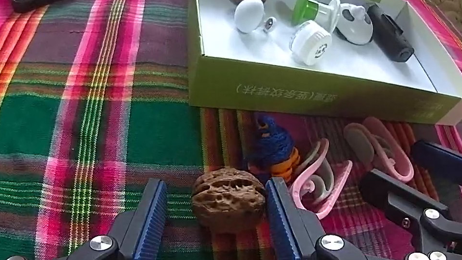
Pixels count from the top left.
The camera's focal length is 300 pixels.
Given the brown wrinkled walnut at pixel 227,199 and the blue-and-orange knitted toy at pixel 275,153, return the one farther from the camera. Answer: The blue-and-orange knitted toy.
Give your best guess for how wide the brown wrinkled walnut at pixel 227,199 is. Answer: 0.028 m.
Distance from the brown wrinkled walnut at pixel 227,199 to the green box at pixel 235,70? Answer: 0.059 m.
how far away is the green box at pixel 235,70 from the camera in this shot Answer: 0.137 m.
